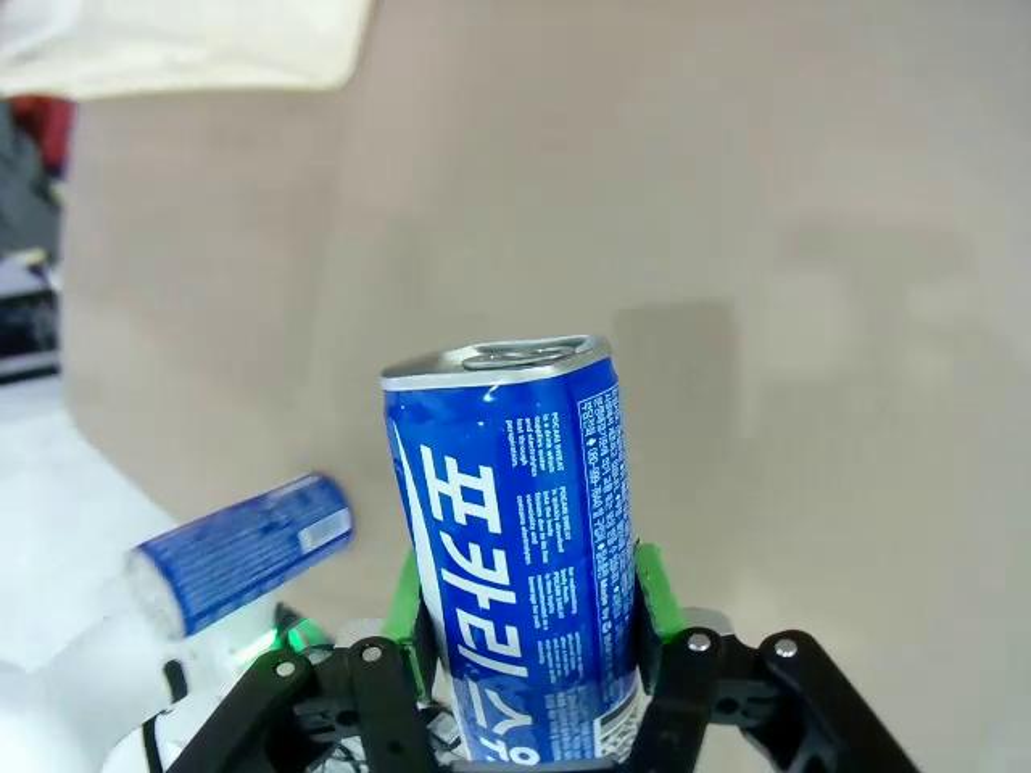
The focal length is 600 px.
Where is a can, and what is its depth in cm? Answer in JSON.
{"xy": [506, 427], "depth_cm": 9.9}
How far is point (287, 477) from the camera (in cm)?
36.1
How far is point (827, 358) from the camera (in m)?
0.214
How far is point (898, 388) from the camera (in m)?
0.203
